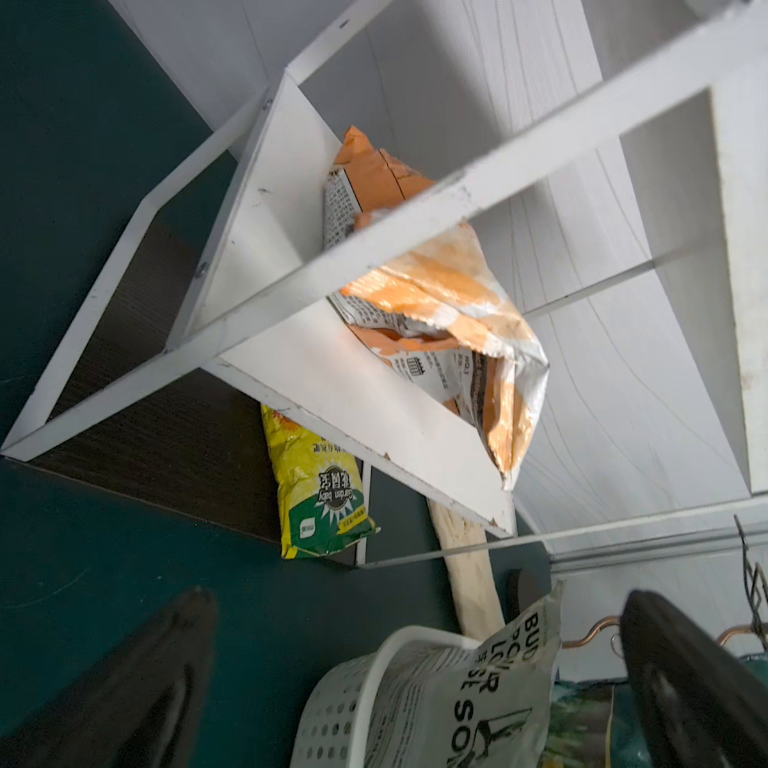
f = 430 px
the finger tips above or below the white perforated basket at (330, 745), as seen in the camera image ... above
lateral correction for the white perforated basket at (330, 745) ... left
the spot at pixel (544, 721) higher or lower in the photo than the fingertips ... lower
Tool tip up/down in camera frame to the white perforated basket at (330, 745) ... down
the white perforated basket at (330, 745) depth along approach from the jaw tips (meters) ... 0.086
